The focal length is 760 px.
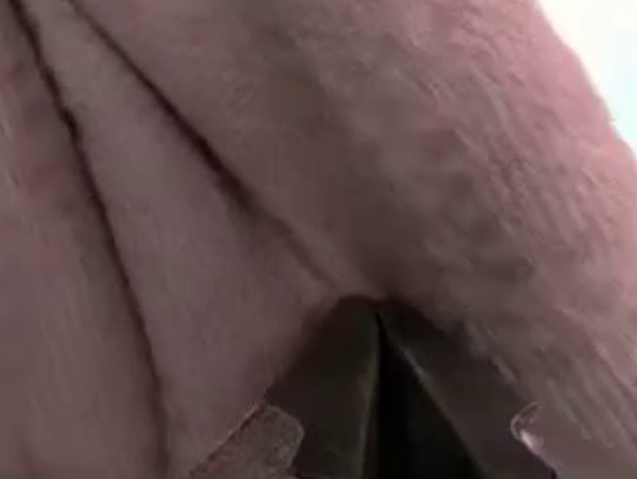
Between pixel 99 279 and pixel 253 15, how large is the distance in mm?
46

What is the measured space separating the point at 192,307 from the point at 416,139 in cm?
4.1

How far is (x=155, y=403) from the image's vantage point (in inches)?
4.58

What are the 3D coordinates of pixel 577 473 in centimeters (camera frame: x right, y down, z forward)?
(2.1, 1.9, 6.2)

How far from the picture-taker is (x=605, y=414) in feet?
0.336

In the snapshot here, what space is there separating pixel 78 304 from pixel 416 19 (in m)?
0.065

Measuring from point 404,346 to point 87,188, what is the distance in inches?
2.28

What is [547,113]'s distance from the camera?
0.107 meters

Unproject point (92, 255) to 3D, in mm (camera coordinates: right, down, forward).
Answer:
(-35, 2, 116)

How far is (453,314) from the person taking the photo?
0.351ft

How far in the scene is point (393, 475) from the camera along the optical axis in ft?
0.307

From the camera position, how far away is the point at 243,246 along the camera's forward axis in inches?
4.48

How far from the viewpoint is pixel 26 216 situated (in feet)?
0.368

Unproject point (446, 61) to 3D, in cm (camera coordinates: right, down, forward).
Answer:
(1.8, -2.5, 10.4)

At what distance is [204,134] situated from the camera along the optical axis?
0.377ft

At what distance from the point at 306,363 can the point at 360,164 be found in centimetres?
3.3

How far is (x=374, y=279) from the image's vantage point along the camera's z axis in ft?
0.365
